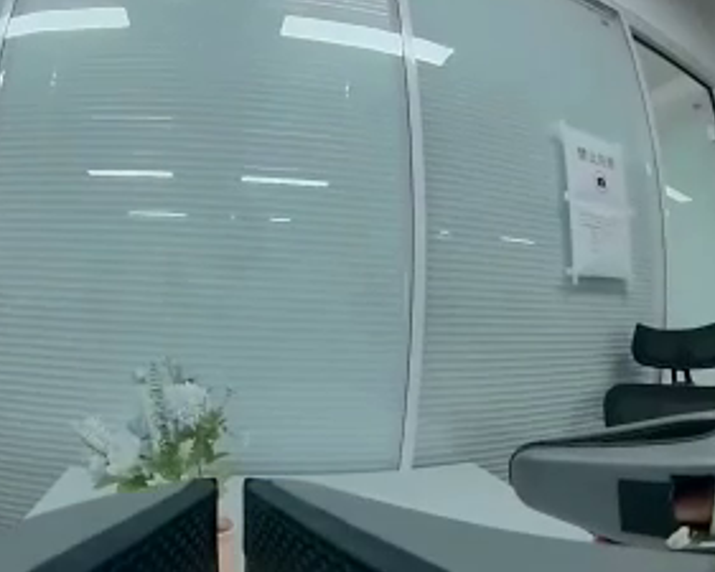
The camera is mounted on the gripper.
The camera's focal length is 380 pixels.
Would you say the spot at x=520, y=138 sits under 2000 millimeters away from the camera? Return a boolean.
True

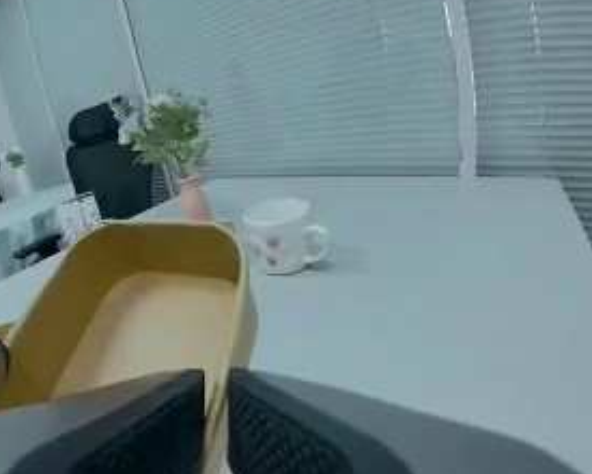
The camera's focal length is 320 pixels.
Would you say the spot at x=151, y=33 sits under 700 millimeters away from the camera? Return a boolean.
False

